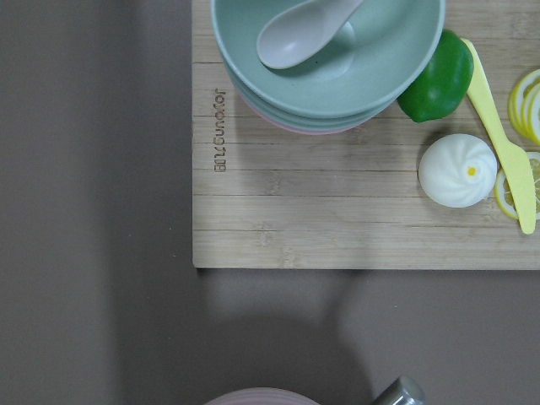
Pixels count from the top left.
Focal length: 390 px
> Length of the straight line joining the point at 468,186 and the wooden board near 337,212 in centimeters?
10.3 cm.
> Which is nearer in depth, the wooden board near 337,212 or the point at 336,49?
The point at 336,49.
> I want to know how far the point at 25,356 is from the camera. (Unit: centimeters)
36.0 cm.
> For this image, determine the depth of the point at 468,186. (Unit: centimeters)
30.2 cm.
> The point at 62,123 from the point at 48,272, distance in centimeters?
13.6 cm.
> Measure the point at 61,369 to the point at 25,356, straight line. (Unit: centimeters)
3.5 cm.
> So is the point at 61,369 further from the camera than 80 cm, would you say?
No.
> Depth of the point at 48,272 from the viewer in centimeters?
35.6 cm.
